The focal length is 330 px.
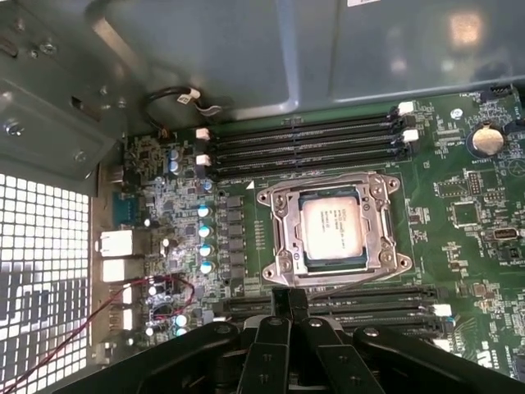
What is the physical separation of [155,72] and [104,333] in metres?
0.175

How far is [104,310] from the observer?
0.225 meters

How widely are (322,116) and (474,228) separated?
13.2 centimetres

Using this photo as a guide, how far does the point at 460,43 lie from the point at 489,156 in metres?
0.084

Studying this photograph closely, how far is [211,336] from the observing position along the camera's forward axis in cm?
10.3

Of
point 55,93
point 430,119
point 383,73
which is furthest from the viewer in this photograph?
point 430,119

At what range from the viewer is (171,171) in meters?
0.257

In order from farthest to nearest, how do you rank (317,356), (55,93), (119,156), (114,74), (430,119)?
1. (119,156)
2. (430,119)
3. (114,74)
4. (55,93)
5. (317,356)

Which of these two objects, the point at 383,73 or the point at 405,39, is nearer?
the point at 405,39

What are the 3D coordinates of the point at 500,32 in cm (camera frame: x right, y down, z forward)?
(12.9, -9.2, 17.4)

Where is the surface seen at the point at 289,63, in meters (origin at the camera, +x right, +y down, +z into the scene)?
(0.016, -0.081, 0.191)

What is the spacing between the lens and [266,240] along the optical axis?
23.7 cm

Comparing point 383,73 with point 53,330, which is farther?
point 383,73

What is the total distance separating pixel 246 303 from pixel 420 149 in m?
0.167

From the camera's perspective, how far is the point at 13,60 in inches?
5.48

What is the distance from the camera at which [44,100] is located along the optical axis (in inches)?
6.16

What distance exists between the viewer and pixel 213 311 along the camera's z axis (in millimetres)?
217

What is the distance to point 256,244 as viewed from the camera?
0.238 metres

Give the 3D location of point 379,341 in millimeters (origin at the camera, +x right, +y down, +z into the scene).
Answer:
(36, 44, 100)

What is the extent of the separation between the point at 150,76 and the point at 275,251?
0.140m

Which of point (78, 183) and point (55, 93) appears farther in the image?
point (78, 183)

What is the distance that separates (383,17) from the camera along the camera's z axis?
156 millimetres

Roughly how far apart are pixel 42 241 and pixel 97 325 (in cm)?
7.1
